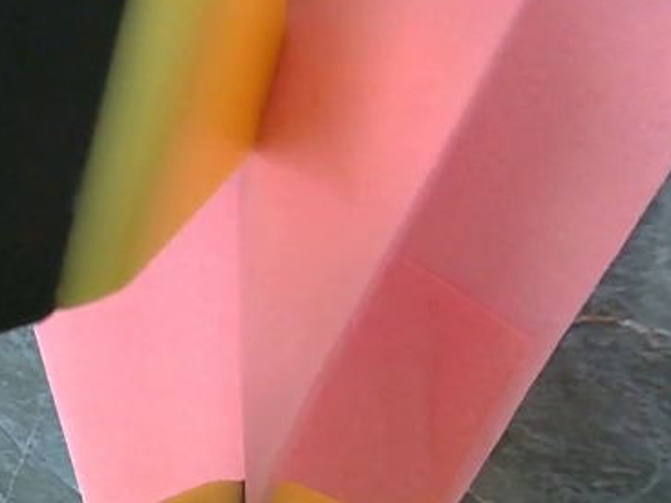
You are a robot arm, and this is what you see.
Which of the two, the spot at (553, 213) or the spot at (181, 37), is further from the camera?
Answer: The spot at (553, 213).
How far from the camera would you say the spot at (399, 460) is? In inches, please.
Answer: 3.6 inches.
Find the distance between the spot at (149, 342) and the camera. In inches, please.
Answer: 3.9 inches.
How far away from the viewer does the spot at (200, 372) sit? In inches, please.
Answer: 3.9 inches.
